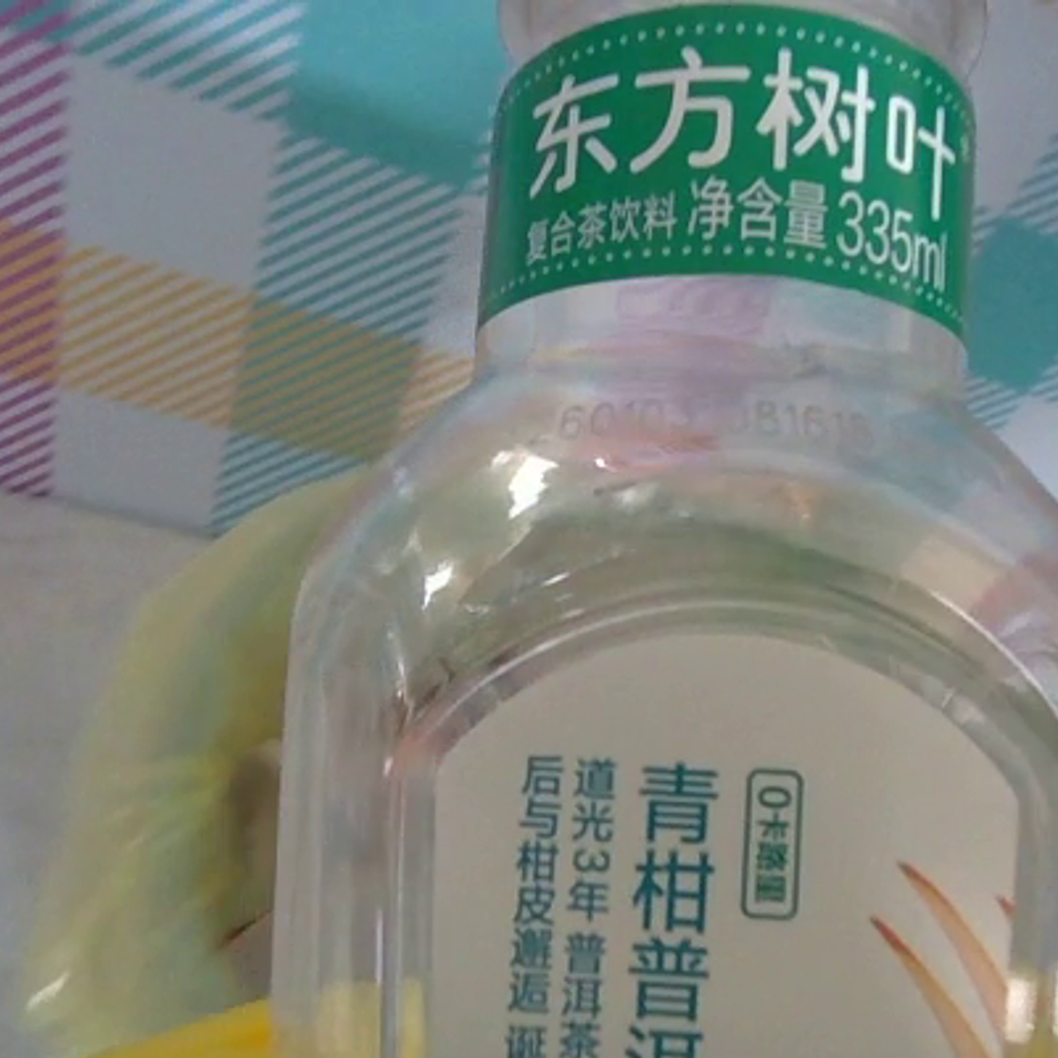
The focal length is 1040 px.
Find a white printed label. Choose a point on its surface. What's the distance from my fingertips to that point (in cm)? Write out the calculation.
Where the fingertips would meet: pixel (661, 1028), depth ≈ 9.3 cm
White printed label: pixel (724, 871), depth ≈ 5.8 cm
Forward = object depth - fingertip depth = 5.8 - 9.3 = -3.5 cm
Right of the fingertips ≈ 0.3 cm
Down from the fingertips ≈ -2.2 cm
Distance = √(forward² + right² + down²) = √((-3.5)² + 0.3² + (-2.2)²) = 4.1 cm
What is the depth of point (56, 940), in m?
0.18
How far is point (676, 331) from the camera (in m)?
0.08
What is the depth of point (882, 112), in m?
0.08
